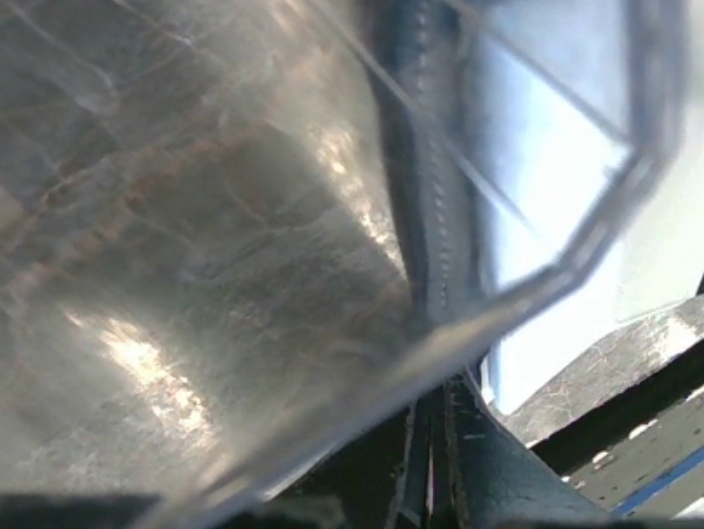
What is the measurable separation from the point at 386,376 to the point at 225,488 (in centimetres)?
3.8

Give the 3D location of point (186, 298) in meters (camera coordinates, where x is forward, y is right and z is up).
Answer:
(0.112, -0.023, -0.005)

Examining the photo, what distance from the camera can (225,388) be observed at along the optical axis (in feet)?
0.42

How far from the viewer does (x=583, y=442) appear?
22.8 centimetres

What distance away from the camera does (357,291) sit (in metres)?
0.13

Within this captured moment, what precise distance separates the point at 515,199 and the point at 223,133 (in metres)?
0.06

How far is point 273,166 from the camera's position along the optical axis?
103 millimetres

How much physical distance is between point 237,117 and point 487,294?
2.67 inches

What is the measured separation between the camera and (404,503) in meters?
0.08

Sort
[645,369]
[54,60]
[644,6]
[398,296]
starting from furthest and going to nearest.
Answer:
[645,369] → [398,296] → [644,6] → [54,60]

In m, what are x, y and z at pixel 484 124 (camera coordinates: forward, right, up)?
(0.113, 0.020, 0.021)

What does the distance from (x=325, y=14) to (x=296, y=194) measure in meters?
0.03

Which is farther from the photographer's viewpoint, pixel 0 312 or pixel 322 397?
pixel 322 397

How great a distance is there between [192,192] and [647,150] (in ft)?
0.25

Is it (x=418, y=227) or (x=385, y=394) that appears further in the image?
(x=385, y=394)

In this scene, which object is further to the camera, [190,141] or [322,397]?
[322,397]

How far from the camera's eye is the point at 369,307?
13.2 cm

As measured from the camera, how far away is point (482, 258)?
0.446 feet

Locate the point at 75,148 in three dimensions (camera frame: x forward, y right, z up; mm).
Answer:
(89, -31, 13)

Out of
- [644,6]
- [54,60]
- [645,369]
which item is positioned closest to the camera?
[54,60]

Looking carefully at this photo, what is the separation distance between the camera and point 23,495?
0.12 metres

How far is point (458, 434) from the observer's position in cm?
9.7

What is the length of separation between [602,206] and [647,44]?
1.29 inches
